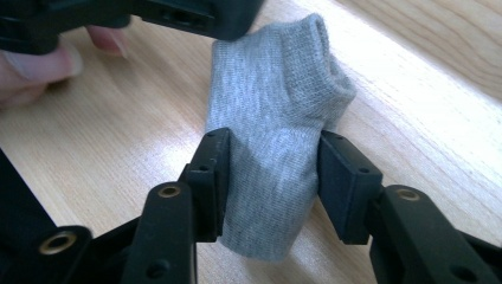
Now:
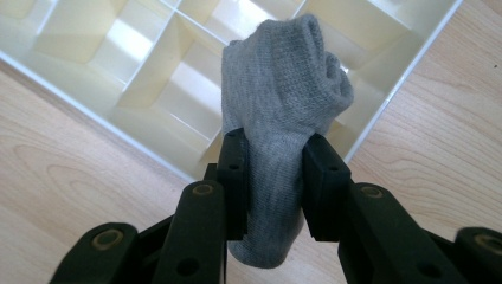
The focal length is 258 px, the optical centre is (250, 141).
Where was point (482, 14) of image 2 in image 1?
out of view
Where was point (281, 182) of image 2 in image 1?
moved
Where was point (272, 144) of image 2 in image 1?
moved
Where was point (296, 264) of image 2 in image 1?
out of view
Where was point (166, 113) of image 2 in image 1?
out of view
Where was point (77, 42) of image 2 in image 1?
out of view
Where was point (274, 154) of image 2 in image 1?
moved
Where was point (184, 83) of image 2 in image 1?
out of view
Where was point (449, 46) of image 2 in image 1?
out of view
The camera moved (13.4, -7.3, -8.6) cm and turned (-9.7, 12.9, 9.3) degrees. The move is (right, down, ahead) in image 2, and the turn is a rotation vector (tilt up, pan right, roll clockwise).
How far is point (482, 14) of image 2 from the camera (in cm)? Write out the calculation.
In image 1: out of view, so can't triangulate
Estimated depth ≈ 18.6 cm
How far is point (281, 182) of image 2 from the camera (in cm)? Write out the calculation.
In image 1: it moved, so can't triangulate
Estimated depth ≈ 8.4 cm
